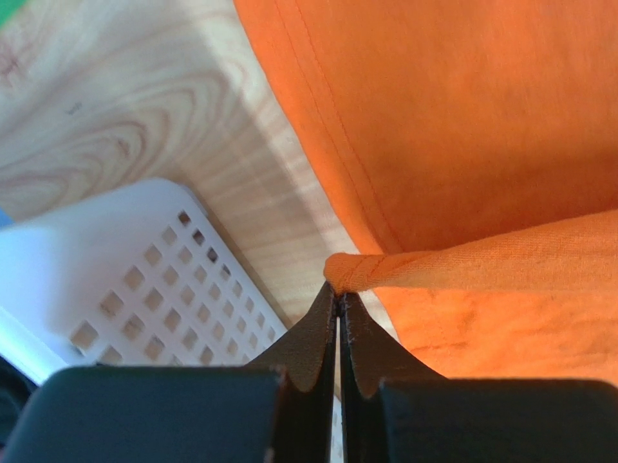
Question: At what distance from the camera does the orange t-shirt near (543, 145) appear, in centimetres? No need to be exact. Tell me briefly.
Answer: The orange t-shirt near (543, 145) is at a depth of 13cm.

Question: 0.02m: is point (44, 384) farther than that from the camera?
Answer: yep

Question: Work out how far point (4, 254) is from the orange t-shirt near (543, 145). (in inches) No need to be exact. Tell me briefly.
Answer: The orange t-shirt near (543, 145) lies at a distance from point (4, 254) of about 6in.

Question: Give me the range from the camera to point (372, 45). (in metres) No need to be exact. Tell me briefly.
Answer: Point (372, 45) lies at roughly 0.13m from the camera.

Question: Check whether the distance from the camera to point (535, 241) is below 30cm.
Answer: yep

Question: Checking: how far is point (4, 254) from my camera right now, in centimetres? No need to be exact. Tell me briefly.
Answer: The distance from the camera to point (4, 254) is 12cm.

